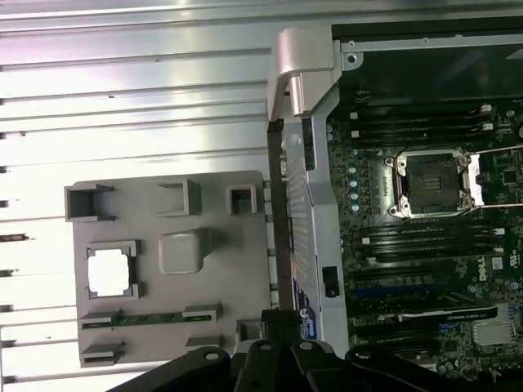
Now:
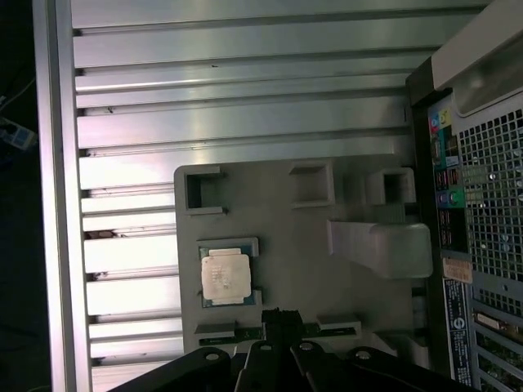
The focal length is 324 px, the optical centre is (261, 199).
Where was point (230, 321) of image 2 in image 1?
[113, 310]
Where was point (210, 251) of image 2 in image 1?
[96, 252]
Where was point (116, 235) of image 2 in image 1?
[27, 238]
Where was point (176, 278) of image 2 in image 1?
[73, 273]
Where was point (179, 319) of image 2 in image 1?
[74, 308]
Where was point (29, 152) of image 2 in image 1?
hidden
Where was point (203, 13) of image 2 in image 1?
[100, 53]
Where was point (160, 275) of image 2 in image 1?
[63, 271]
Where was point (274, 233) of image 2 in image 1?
[153, 237]
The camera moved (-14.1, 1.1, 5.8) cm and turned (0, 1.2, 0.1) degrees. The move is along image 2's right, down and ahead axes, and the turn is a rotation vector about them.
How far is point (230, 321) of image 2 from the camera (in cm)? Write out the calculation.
Match in image 1: (113, 310)
Lens distortion: small
Corrected for the turn = (113, 310) rotated by (0, -1.2, -0.1) degrees = (105, 311)
Parallax in x = 105 - 230 = -125 px
Pixels from centre = 105 - 261 = -156 px
Depth = (focal length · move right - pixels from centre · move ahead) / parallax = (324 · (-14.1) - (-156) · 5.8) / (-125) = (-4568.4 - (-904.8)) / (-125) = -3663.6 / (-125) = 29.3 cm
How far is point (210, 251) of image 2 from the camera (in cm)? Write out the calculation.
Match in image 1: (96, 252)
Lens distortion: small
Corrected for the turn = (96, 252) rotated by (0, -1.2, -0.1) degrees = (87, 253)
Parallax in x = 87 - 210 = -123 px
Pixels from centre = 87 - 261 = -174 px
Depth = (focal length · move right - pixels from centre · move ahead) / parallax = (324 · (-14.1) - (-174) · 5.8) / (-123) = (-4568.4 - (-1009.2)) / (-123) = -3559.2 / (-123) = 28.9 cm
